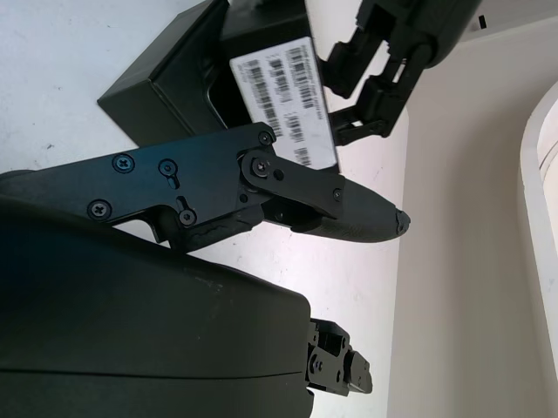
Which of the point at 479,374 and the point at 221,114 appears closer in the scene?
the point at 221,114

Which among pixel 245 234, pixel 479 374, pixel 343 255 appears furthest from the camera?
pixel 479 374

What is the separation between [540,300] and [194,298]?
655mm

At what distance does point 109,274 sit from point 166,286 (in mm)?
11

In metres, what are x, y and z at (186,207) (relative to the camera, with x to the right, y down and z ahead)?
(-0.023, 0.000, 0.077)

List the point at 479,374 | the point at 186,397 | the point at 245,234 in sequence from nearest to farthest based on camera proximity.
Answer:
the point at 186,397 → the point at 245,234 → the point at 479,374

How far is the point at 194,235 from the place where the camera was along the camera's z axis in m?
0.08

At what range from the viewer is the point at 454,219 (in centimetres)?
81.0

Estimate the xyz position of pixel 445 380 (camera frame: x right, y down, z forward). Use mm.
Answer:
(308, 331, 655)

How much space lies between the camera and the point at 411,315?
74.1 cm

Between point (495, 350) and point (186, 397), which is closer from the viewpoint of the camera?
point (186, 397)

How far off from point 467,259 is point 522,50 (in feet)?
2.13

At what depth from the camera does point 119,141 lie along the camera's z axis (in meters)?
0.17

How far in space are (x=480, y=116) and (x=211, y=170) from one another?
102.5 centimetres

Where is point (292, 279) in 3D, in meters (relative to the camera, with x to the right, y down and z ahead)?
(0.006, 0.062, 0.307)

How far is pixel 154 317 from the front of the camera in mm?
60

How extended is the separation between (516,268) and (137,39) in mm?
786

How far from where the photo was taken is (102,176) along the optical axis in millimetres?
67

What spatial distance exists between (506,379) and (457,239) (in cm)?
29.4

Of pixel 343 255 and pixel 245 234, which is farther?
pixel 343 255

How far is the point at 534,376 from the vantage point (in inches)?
23.47

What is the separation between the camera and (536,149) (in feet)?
2.15

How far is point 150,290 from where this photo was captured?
0.06 metres
